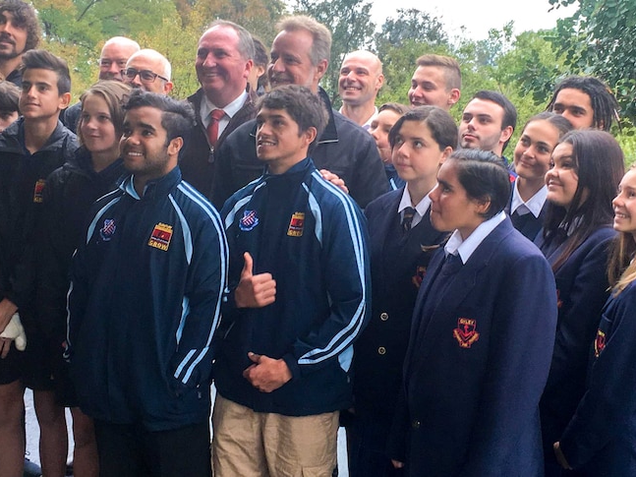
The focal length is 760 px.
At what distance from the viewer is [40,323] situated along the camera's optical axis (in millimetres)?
3483

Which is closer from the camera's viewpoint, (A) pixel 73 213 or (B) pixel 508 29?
(A) pixel 73 213

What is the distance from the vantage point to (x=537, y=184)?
3.47 meters

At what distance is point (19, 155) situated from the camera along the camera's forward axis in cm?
361

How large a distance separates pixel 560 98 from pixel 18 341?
3.01 metres

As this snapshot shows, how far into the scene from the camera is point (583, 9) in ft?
26.0

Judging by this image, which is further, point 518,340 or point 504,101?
point 504,101

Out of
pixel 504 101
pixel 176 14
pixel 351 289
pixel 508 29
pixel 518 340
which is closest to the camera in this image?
pixel 518 340

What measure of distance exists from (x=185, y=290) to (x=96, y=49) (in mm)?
26117

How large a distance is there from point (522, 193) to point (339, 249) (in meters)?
1.02

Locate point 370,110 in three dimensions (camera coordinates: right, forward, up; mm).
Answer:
(357, 5241, 879)

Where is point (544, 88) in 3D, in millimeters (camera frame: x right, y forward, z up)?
(2586, 8793, 1722)

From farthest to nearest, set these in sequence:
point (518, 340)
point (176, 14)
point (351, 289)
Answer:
point (176, 14), point (351, 289), point (518, 340)

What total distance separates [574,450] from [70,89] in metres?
2.93

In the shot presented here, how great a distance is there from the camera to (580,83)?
4068mm

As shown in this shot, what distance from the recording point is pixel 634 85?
25.2 feet

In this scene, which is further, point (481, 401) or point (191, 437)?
point (191, 437)

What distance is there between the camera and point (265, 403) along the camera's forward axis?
301 cm

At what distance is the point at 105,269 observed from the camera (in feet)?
10.1

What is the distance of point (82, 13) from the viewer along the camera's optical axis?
3109 cm

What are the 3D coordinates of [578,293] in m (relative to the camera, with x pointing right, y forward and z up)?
(0.96, 2.85, -0.20)

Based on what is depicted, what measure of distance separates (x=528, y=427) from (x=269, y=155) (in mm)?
1453

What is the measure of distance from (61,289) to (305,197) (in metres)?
1.24
